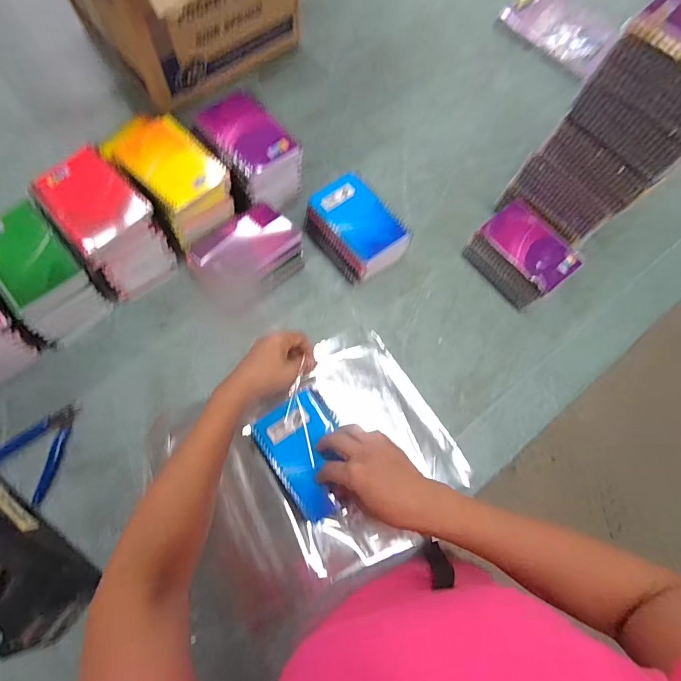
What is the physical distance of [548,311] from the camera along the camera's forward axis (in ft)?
1.989

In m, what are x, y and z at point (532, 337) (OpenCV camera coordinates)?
(0.281, -0.003, 0.590)

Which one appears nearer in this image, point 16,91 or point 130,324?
point 130,324

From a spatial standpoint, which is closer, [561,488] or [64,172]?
[64,172]

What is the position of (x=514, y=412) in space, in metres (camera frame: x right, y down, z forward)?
(0.234, 0.099, 0.540)

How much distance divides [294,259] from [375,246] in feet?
0.377

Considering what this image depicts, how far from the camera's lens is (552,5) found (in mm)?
819

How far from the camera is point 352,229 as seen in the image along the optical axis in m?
0.547

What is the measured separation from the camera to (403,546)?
47.3 centimetres

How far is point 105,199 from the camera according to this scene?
0.479m

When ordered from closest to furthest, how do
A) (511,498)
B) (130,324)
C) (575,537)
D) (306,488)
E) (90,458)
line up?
(575,537) < (306,488) < (90,458) < (130,324) < (511,498)

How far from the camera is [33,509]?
446 millimetres

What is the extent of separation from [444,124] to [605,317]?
423 millimetres

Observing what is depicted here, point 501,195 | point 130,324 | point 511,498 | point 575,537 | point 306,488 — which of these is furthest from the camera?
point 511,498

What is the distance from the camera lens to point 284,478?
1.425ft

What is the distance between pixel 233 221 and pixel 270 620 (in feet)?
1.667

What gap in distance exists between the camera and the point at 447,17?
834 millimetres

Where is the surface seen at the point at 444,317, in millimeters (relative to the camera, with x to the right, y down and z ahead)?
(150, -32, 579)

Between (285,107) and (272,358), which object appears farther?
(285,107)

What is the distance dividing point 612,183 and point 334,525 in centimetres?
53.3

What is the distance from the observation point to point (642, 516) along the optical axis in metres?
1.630

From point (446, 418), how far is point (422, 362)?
3.21 inches

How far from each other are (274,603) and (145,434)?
0.260 m
